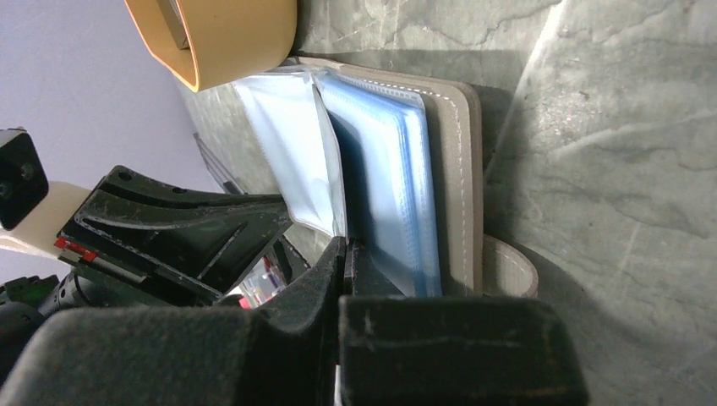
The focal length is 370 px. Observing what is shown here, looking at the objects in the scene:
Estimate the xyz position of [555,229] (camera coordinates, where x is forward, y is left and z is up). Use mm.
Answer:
(83, -43, -6)

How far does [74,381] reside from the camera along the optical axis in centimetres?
2.9

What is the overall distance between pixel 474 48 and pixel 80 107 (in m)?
0.66

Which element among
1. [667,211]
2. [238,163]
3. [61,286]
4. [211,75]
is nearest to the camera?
[667,211]

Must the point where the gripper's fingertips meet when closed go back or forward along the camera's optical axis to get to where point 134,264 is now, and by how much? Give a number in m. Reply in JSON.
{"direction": "forward", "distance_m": 0.066}

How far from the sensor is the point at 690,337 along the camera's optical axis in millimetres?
67

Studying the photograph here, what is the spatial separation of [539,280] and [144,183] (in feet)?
0.78

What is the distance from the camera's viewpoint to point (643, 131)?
0.195 ft

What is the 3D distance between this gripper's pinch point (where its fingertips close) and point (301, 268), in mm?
213

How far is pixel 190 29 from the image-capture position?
0.11 m

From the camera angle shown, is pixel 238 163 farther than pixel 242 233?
Yes

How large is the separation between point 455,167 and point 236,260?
0.661 ft

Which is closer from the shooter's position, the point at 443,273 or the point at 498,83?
the point at 498,83

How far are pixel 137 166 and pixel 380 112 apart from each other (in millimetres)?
656

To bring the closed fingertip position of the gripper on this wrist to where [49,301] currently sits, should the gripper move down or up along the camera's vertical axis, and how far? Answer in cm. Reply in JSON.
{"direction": "down", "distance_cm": 5.1}

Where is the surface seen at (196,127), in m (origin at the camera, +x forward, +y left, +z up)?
(0.603, 0.278, 0.122)

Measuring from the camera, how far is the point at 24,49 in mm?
494

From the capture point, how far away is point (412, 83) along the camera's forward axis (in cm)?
9.2

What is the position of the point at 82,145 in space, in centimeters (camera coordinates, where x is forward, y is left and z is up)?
(56.4, 43.9, 8.7)

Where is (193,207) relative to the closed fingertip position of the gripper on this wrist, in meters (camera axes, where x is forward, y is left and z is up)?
(0.088, 0.106, 0.015)

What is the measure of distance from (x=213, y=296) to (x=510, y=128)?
0.23 m

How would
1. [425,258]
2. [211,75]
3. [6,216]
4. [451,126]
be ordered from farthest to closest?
[6,216]
[211,75]
[425,258]
[451,126]

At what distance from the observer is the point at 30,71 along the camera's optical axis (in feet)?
1.65

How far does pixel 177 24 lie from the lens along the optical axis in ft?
0.74

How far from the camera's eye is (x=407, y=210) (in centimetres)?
9.9

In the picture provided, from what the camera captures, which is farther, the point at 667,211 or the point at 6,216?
the point at 6,216

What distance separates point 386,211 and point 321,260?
0.03 m
